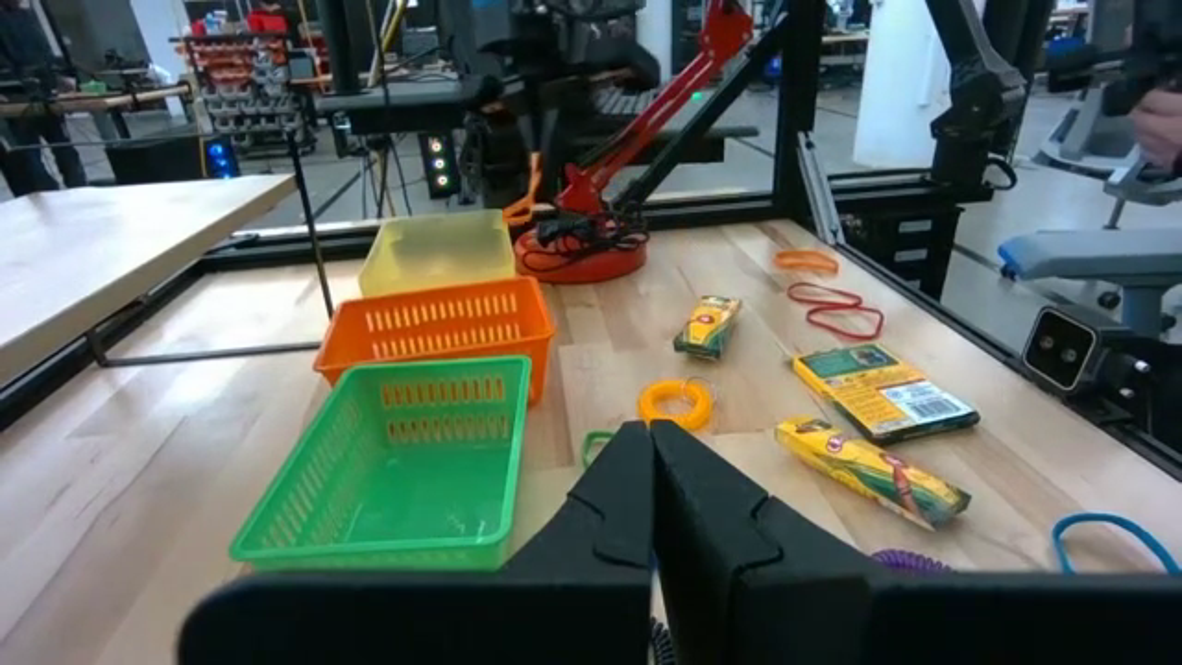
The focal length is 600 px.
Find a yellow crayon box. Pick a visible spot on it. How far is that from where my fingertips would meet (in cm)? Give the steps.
Where the fingertips would meet: at (651, 443), depth ≈ 11.0 cm
Yellow crayon box: at (852, 460), depth ≈ 31.5 cm
Ahead = object depth - fingertip depth = 31.5 - 11.0 = 20.5 cm
Right of the fingertips ≈ 12.5 cm
Down from the fingertips ≈ 4.6 cm
Total distance = sqrt(ahead^2 + right^2 + down^2) = sqrt(20.5^2 + 12.5^2 + 4.6^2) = 24.4 cm
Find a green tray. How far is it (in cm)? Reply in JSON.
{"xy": [392, 492], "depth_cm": 34.5}
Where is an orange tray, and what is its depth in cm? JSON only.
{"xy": [473, 320], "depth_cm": 47.8}
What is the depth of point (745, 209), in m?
0.76
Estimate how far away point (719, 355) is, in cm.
45.1
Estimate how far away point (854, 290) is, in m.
0.56
